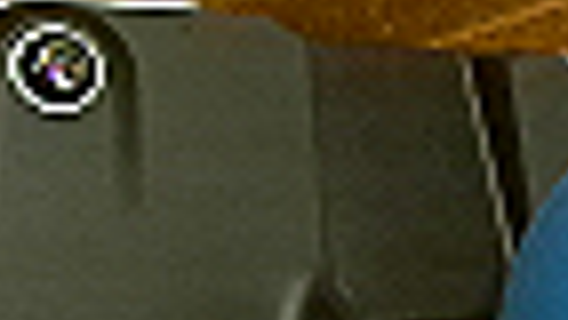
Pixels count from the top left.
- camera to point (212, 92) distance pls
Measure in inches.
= 20.2
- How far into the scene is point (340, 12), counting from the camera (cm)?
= 90.0
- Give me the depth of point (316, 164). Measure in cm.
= 51.8
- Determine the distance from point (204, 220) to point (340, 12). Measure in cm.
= 48.7
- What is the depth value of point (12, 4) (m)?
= 0.482
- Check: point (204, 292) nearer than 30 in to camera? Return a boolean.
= true
